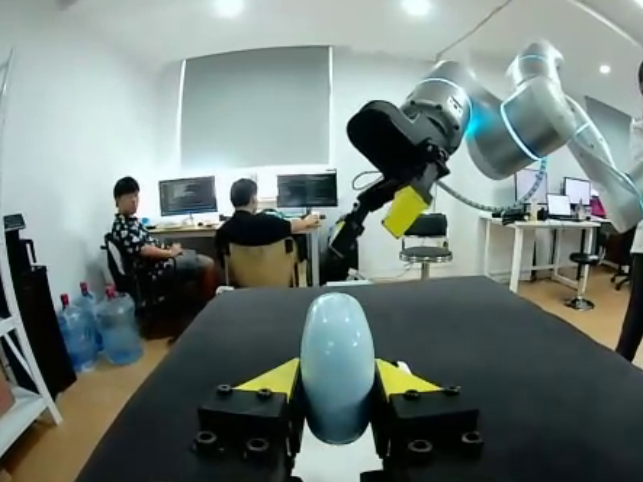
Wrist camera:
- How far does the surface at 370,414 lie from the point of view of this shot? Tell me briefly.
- About 0.09 metres from the camera.
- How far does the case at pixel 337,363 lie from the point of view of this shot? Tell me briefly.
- About 0.09 metres from the camera.
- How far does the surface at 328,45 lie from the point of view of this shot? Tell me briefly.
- About 2.63 metres from the camera.
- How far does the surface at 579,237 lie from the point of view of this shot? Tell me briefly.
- About 2.74 metres from the camera.
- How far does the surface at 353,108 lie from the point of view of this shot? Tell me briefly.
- About 2.74 metres from the camera.
